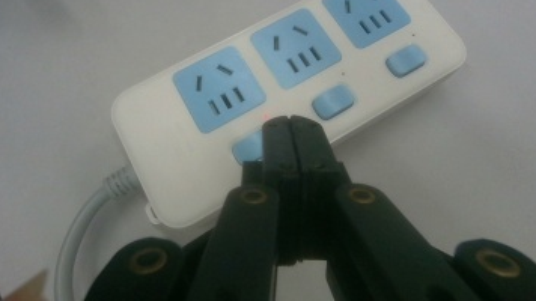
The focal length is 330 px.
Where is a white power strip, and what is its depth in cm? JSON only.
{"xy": [339, 57], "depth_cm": 15.6}
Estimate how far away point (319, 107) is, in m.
0.147
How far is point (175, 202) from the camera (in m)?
0.137
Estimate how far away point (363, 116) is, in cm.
14.8
